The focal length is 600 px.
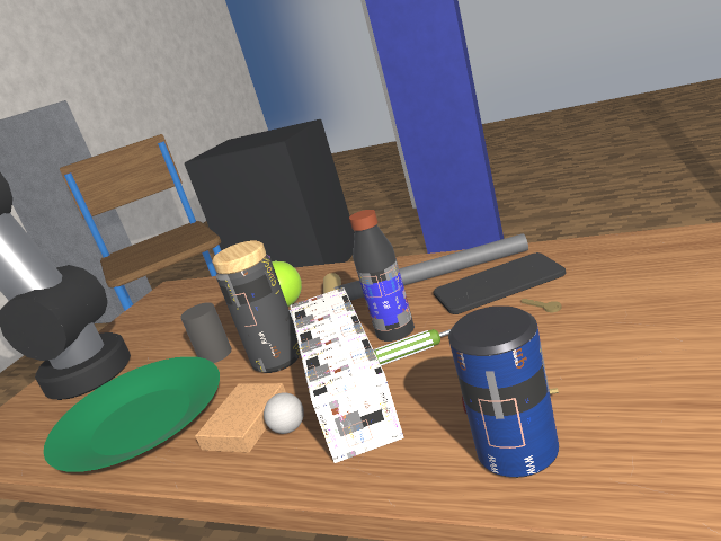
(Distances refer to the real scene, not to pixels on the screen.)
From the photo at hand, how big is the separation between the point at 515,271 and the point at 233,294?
1.168 ft

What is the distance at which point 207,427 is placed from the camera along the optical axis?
0.615 m

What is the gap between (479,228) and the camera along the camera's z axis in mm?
2587

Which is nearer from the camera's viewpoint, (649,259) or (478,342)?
(478,342)

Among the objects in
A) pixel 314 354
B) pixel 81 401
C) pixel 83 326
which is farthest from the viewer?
pixel 83 326

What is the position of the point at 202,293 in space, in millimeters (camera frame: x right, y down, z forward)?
(-272, 40, 1033)

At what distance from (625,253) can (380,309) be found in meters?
0.322

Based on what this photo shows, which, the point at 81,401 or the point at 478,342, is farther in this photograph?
the point at 81,401

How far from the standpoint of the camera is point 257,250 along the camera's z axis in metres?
0.674

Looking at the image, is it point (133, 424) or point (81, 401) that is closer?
point (133, 424)

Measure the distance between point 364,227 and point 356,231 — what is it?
1.4 cm

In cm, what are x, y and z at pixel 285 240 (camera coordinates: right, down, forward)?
(-34.5, -13.8, 277.0)

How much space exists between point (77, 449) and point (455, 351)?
0.466 m

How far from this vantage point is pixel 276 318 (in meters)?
0.696

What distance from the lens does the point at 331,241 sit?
284.2 cm

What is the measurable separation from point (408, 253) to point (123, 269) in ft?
4.200

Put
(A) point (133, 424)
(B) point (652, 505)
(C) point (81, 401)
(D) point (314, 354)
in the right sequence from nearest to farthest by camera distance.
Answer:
(B) point (652, 505), (D) point (314, 354), (A) point (133, 424), (C) point (81, 401)

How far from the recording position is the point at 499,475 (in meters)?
0.472

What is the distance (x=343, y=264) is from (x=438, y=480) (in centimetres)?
53.0

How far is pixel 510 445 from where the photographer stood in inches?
17.83

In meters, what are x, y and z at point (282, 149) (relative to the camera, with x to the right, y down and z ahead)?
(-0.333, -0.515, 2.557)

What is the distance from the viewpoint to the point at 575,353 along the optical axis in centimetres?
59.5

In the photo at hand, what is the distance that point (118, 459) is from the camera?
24.32 inches
